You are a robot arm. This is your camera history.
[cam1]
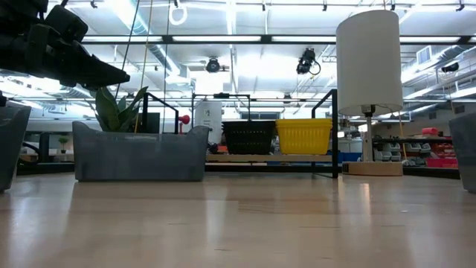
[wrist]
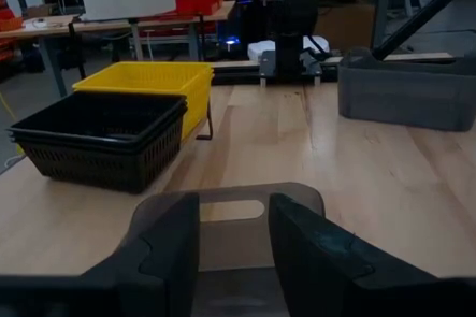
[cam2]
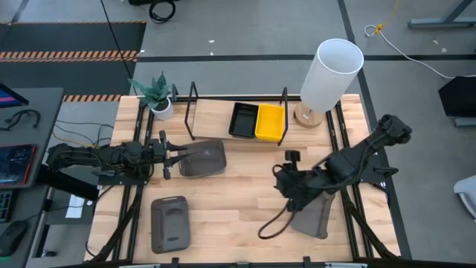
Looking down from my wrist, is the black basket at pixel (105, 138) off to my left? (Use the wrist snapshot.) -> yes
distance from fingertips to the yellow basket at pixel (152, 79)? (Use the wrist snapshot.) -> 0.427 metres
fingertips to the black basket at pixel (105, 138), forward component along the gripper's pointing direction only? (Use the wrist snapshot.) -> 0.198 metres
